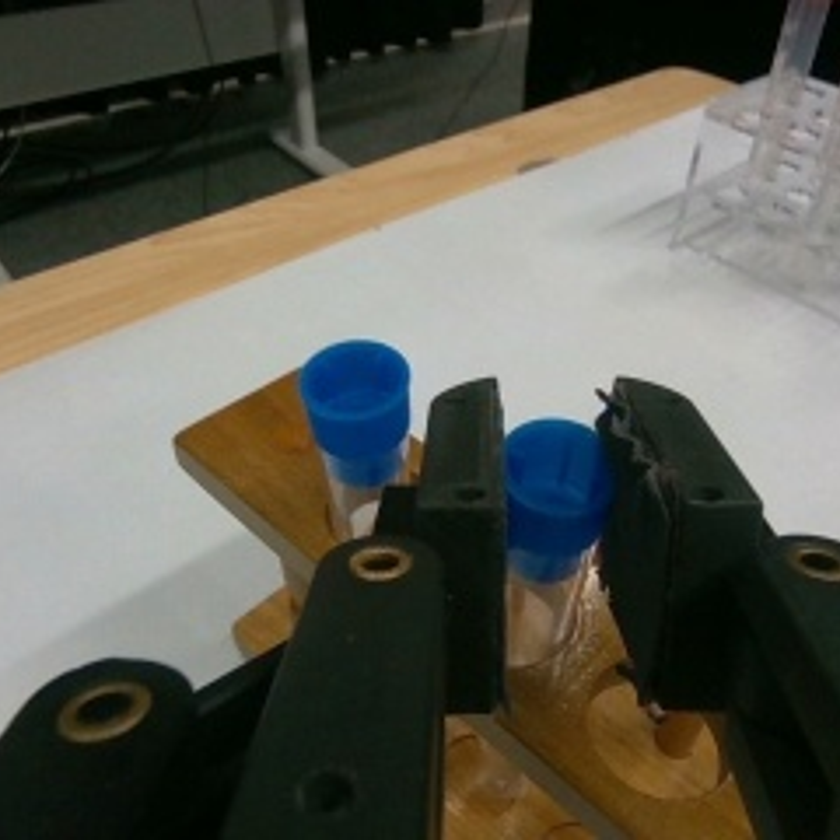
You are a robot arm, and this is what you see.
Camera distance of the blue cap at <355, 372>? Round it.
11 centimeters
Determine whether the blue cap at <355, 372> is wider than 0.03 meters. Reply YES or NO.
NO
